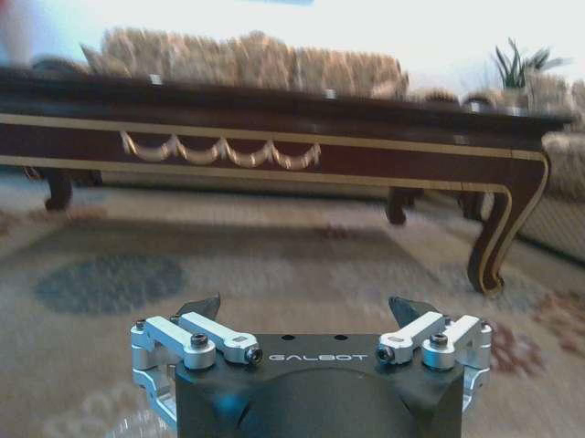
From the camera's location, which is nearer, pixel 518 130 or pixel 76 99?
pixel 76 99

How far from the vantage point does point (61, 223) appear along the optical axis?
137.2cm

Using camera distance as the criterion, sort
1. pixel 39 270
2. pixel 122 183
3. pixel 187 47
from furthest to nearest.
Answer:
pixel 187 47
pixel 122 183
pixel 39 270

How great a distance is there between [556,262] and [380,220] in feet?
2.370

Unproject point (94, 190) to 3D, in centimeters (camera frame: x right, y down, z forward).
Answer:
(-104.4, -17.0, 192.2)

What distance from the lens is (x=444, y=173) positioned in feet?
2.955

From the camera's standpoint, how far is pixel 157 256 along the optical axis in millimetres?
1135

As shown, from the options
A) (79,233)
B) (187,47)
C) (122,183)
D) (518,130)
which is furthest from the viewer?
(187,47)

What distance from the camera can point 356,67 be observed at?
248.0 centimetres

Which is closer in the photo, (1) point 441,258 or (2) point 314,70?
(1) point 441,258

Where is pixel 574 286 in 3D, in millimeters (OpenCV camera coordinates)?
(914, 209, 1130)

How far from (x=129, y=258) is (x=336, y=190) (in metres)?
1.307

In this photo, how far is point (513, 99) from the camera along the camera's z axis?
1.712 m

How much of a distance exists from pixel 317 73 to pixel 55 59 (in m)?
1.551

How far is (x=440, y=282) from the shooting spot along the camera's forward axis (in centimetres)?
108.9

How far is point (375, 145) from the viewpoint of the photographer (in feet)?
2.824

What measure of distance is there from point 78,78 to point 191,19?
2210mm

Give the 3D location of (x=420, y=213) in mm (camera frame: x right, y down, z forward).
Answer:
(726, -43, 1965)

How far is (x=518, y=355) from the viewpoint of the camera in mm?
753

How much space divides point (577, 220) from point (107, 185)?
84.93 inches

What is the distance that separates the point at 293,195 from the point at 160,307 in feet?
4.488

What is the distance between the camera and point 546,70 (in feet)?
9.461
